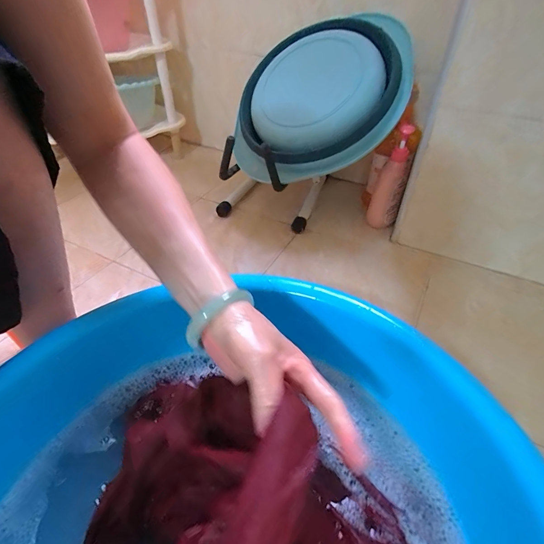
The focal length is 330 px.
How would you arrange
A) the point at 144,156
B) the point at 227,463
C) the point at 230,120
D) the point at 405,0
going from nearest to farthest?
1. the point at 227,463
2. the point at 144,156
3. the point at 405,0
4. the point at 230,120

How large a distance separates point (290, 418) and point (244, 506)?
0.187 feet

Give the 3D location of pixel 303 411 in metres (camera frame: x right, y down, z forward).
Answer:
(0.022, 0.099, 0.232)

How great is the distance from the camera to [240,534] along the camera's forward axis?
0.186 metres

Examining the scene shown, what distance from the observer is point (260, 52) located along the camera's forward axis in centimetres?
83.2

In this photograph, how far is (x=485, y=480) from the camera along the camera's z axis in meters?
0.287

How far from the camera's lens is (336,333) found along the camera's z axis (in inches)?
15.19

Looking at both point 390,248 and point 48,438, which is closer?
point 48,438

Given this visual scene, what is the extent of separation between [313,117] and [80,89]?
540mm

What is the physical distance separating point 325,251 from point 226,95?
0.590 m

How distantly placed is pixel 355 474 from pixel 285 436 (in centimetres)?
16.2

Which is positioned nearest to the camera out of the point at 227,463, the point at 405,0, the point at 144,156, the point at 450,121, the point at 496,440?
the point at 227,463

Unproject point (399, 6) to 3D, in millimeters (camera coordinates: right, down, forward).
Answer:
(274, -571, 696)

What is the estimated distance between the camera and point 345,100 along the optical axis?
2.221ft

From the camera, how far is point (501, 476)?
27.3 cm

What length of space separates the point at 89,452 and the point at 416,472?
1.107 feet

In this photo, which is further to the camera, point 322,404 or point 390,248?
point 390,248

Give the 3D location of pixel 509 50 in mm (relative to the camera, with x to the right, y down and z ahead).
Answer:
(343, -318, 464)

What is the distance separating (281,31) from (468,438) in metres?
0.891

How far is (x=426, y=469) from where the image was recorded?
0.330m

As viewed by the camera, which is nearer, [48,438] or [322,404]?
[322,404]

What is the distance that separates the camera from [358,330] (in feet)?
1.212

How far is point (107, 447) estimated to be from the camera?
1.142ft
